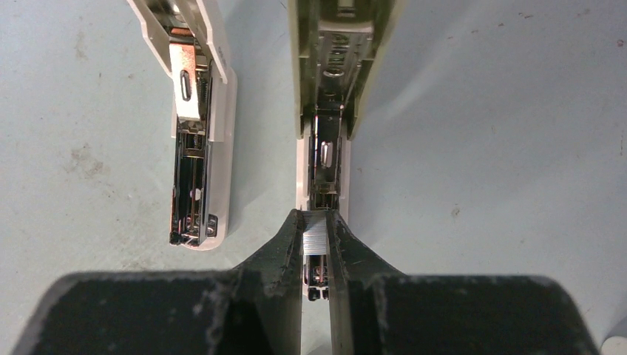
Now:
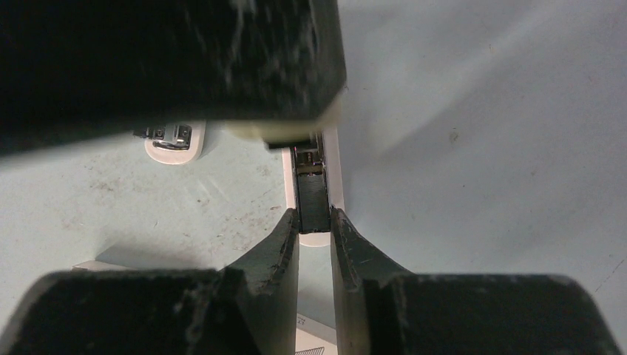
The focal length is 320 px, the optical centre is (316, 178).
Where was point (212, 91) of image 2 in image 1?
moved
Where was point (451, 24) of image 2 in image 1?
[458, 105]
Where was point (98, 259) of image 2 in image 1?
hidden
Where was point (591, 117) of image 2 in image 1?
[575, 191]
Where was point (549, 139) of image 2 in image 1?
[538, 211]
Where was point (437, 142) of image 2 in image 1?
[440, 217]
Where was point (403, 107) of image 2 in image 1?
[411, 186]
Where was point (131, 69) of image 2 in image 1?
moved
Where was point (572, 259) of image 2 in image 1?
hidden
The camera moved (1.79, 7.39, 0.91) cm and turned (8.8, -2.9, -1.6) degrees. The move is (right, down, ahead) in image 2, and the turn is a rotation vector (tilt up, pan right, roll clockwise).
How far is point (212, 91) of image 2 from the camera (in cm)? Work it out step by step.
Match in image 1: it moved, so can't triangulate
Depth ≈ 4.4 cm
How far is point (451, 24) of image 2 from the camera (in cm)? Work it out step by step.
Match in image 1: (458, 105)
Lens distortion: small
With the camera's turn undone = (458, 105) rotated by (-8.8, 2.9, 1.6) degrees = (476, 158)
Parallax in y = 158 − 24 = 134 px
Pixels from centre = 158 − 178 = -20 px
Depth = (focal length × move down − pixels from centre × move ahead) / parallax = (320 × 7.39 − (-20) × 0.91) / 134 = (2364.8 − (-18.2)) / 134 = 2383 / 134 = 17.8 cm
